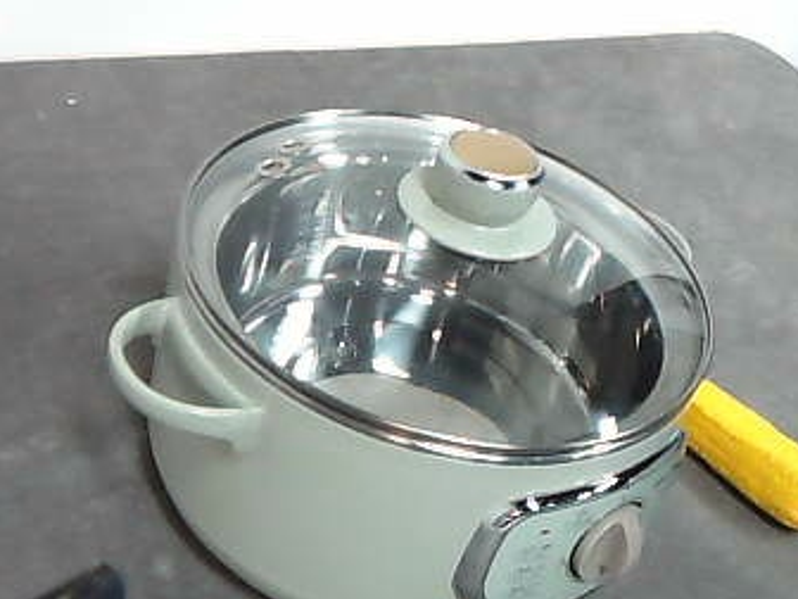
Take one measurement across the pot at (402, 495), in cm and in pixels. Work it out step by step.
Actual size ≈ 21.6 cm
Edge pixels: (177, 253), (649, 502)
Apparent size = √((649 - 177)² + (502 - 253)²) = 534 px
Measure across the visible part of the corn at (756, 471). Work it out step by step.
Actual size ≈ 4.1 cm
Edge pixels: (741, 494), (783, 433)
Apparent size = √((783 - 741)² + (494 - 433)²) = 74 px
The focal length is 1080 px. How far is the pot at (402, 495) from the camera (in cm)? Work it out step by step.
Depth = focal length × actual size / apparent size = 1080 × 21.6 / 534 = 43.7 cm
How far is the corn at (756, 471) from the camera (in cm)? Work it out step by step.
Depth = focal length × actual size / apparent size = 1080 × 4.1 / 74 = 59.8 cm
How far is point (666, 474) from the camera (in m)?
0.461
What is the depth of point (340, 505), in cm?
41.0
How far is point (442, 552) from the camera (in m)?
0.420
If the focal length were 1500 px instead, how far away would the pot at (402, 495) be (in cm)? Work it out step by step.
Depth = focal length × actual size / apparent size = 1500 × 21.6 / 534 = 60.7 cm
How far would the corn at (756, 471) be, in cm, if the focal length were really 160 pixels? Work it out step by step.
Depth = focal length × actual size / apparent size = 160 × 4.1 / 74 = 8.9 cm
